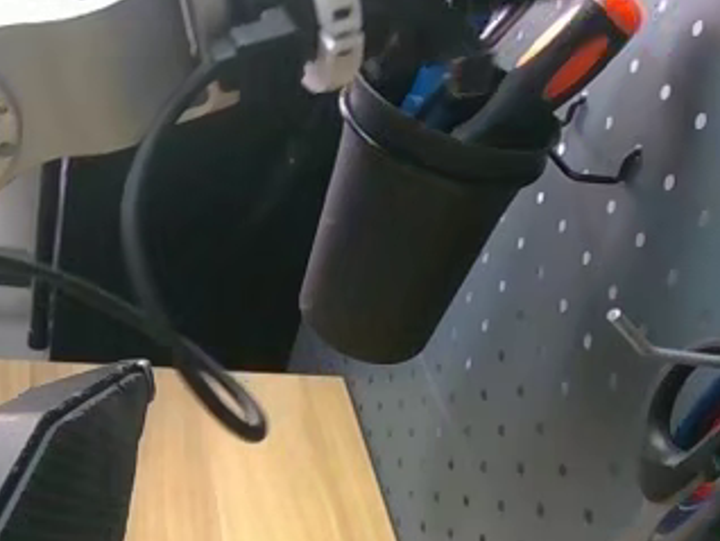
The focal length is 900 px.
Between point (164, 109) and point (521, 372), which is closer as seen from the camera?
point (164, 109)

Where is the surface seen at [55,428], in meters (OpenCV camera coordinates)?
(-0.027, 0.014, 0.079)

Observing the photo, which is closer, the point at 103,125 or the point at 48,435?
the point at 48,435

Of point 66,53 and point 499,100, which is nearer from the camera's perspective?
point 66,53

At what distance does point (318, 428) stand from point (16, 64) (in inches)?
15.05

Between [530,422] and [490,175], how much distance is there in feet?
0.479

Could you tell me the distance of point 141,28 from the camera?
246mm

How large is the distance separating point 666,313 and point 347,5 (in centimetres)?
16.7

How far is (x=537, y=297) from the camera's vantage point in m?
0.416

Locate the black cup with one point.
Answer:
(404, 232)

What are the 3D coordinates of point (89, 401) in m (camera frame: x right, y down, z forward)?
(-0.027, 0.013, 0.088)

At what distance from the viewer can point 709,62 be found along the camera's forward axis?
1.061ft

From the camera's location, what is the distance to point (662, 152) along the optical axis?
0.342m

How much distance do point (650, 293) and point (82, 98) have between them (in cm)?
21.7

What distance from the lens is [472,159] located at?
315mm

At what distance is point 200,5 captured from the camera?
25.0 centimetres

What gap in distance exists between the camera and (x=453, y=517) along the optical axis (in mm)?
479

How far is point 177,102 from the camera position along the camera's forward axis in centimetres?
25.4
